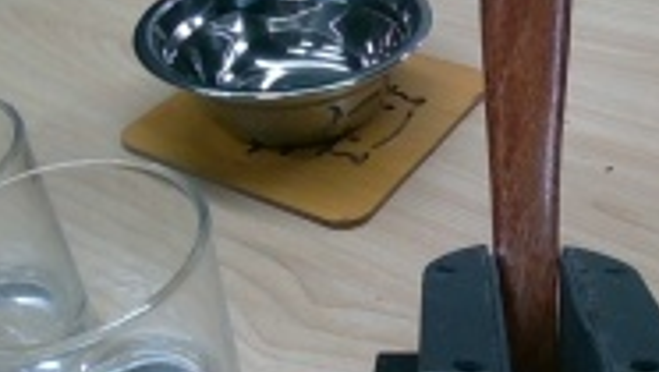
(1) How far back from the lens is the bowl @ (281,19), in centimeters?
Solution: 41.2 centimeters
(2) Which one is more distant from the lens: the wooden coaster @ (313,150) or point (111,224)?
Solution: the wooden coaster @ (313,150)
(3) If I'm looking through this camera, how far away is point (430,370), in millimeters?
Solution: 74 millimeters
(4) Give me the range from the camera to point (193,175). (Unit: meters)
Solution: 0.368 meters
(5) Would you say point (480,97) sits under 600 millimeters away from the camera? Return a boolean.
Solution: true
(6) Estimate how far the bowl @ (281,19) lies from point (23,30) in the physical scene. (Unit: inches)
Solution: 7.0 inches
